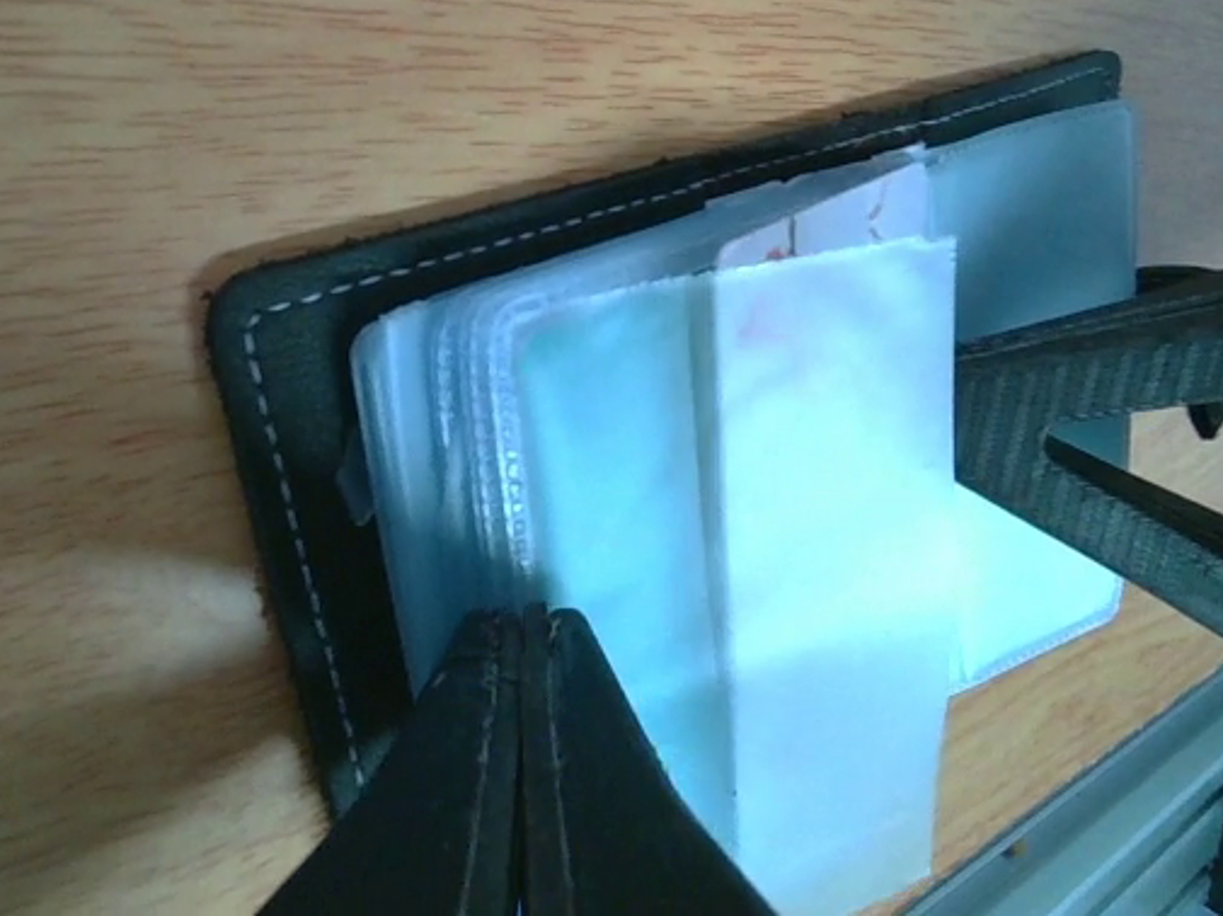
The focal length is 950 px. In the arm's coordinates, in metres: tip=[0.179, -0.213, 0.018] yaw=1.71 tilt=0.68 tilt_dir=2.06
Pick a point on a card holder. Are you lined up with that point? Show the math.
Card holder: pixel (284, 323)
Spot straight below the gripper: (459, 614)
Gap right in the image ≈ -0.019 m
Gap up in the image ≈ 0.036 m
Image right, in the arm's axes = (cos(yaw), sin(yaw)) = (cos(1.71), sin(1.71)) = (-0.139, 0.990)
Image up, in the arm's axes = (-sin(yaw), cos(yaw)) = (-0.990, -0.139)
Move = gap right · image right + gap up · image up = -0.019 · (-0.139, 0.990) + 0.036 · (-0.990, -0.139) = (-0.033, -0.024) m
New position = tip + move = (0.179, -0.213) + (-0.033, -0.024) = (0.146, -0.237) m
Length of the move = √((-0.033)² + (-0.024)²) = 0.041 m
Lined up (within 0.02 m)? 0.041 ≥ 0.02, so no
